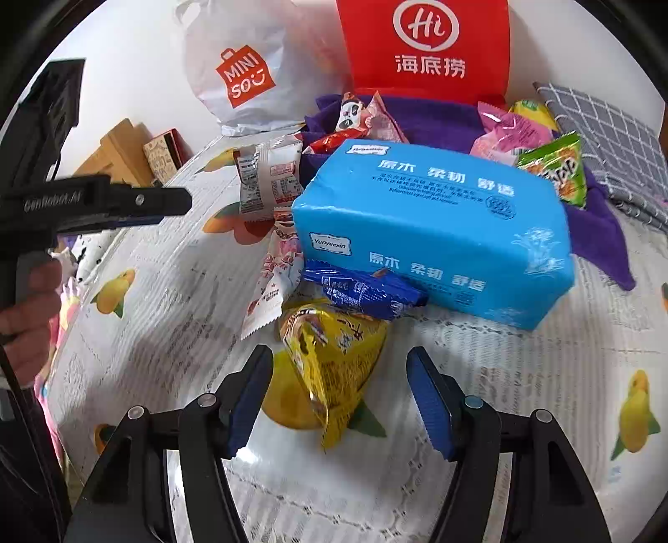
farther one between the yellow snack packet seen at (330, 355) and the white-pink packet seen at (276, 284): The white-pink packet.
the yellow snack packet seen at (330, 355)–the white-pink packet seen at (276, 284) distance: 6 cm.
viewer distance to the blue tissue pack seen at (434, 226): 11 cm.
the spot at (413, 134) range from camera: 27 cm.
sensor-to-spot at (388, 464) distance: 10 cm.
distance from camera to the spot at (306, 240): 15 cm.
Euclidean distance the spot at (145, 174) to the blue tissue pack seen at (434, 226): 91 cm.
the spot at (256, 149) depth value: 20 cm.
